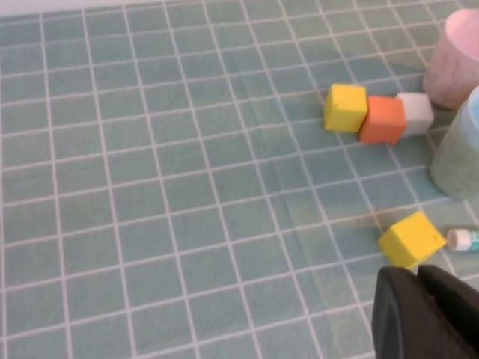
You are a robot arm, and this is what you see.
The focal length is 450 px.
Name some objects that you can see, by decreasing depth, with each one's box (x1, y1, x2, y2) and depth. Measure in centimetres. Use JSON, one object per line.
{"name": "white cube", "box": [396, 93, 434, 137], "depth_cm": 47.1}
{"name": "pink cup", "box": [423, 9, 479, 110], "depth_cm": 47.0}
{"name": "yellow cube", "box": [324, 84, 367, 132], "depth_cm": 45.8}
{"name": "orange cube", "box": [359, 96, 407, 145], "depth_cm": 45.2}
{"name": "green marker", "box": [447, 229, 479, 251], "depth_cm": 41.5}
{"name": "yellow cube", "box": [378, 212, 446, 269], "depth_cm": 38.8}

